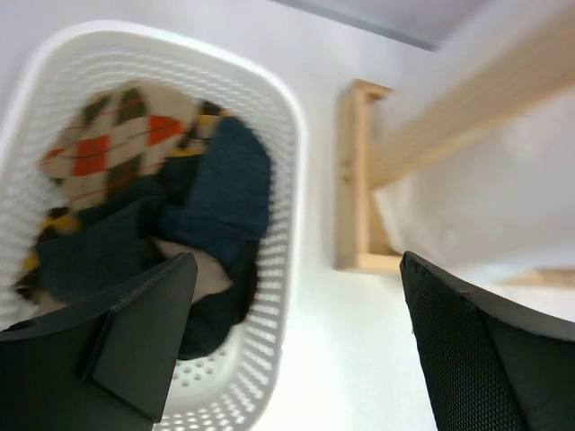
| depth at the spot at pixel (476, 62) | 28.0 cm |
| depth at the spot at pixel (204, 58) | 33.4 cm |
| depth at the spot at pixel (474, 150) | 31.7 cm |
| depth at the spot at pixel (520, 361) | 6.8 cm |
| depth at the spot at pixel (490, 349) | 7.9 cm |
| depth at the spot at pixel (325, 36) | 50.7 cm |
